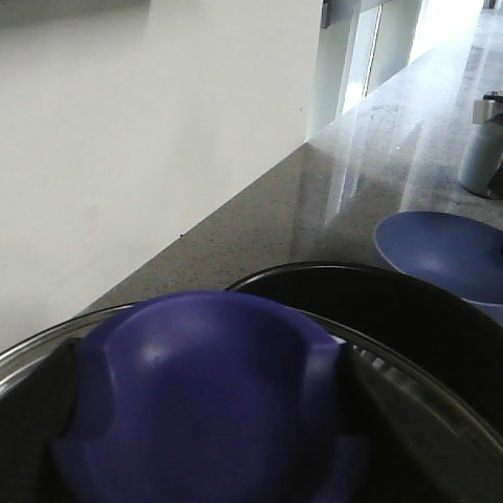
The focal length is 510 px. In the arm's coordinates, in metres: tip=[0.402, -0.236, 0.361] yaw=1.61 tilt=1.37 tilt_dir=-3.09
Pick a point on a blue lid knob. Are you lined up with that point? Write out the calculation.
Blue lid knob: pixel (203, 403)
Spot straight below the gripper: (207, 377)
Error right in the picture: about -0.001 m
Error up in the picture: about -0.016 m
Picture right, in the arm's axes = (cos(yaw), sin(yaw)) = (cos(1.61), sin(1.61)) = (-0.039, 0.999)
Picture up, in the arm's axes = (-sin(yaw), cos(yaw)) = (-0.999, -0.039)
Move = error right * picture right + error up * picture up = -0.001 * (-0.039, 0.999) + (-0.016) * (-0.999, -0.039) = (0.016, 0.000) m
Target = tip + move = (0.402, -0.236) + (0.016, 0.000) = (0.418, -0.236) m
Length of the move = sqrt(0.016^2 + 0.000^2) = 0.016 m
Lined up (within 0.02 m)? 0.016 < 0.02, so yes
